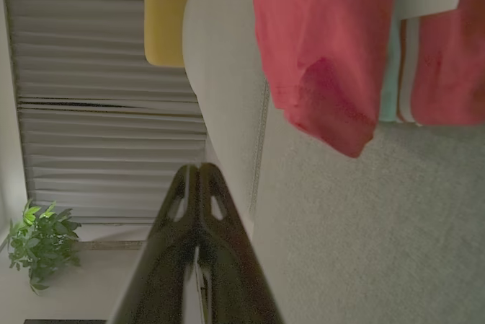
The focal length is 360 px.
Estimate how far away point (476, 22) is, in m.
0.116
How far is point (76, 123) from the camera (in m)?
3.858
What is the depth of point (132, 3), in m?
3.453
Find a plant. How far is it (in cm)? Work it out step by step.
Position in the image: (42, 238)
Edge pixels: (10, 263), (71, 220)
Size in the image = sqrt((71 - 10)^2 + (263 - 220)^2) = 75 px
Physical size ≈ 67.7 cm
Distance from the camera = focal length * physical size / size in the image = 360 * 67.7 / 75 = 325.0 cm
